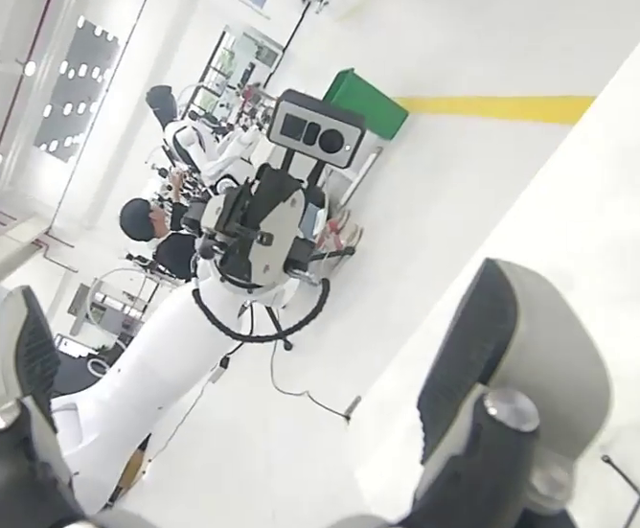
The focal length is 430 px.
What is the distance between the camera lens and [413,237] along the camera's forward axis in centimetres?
200.9

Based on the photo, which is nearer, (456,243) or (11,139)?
(456,243)

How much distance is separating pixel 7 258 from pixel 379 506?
26.794ft

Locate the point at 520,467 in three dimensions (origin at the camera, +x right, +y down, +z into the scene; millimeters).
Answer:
(30, 31, 73)

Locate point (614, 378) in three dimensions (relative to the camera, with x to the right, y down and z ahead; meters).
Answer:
(0.204, 0.082, 0.351)

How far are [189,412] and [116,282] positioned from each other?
4.468 metres

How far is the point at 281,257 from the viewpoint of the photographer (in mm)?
241

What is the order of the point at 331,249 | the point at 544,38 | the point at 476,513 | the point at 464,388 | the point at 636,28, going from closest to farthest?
1. the point at 476,513
2. the point at 464,388
3. the point at 636,28
4. the point at 544,38
5. the point at 331,249

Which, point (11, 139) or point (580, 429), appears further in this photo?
point (11, 139)

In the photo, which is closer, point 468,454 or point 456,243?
point 468,454

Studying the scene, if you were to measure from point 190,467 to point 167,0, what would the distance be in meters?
7.581

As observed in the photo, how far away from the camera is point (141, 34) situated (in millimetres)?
7064

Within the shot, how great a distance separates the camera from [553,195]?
49.1 cm

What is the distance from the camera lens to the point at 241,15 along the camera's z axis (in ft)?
24.012

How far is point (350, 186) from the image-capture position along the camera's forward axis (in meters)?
2.892

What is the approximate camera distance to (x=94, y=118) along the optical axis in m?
7.119

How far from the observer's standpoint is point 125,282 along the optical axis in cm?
723.3

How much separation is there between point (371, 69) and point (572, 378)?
4.110 meters

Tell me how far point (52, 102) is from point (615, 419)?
29.028ft

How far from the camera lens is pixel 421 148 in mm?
2365

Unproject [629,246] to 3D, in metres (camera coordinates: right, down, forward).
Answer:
(0.240, -0.014, 0.395)

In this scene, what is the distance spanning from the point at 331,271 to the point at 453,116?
102.6 cm

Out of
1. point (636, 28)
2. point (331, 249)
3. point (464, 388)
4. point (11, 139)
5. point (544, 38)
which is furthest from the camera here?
point (11, 139)
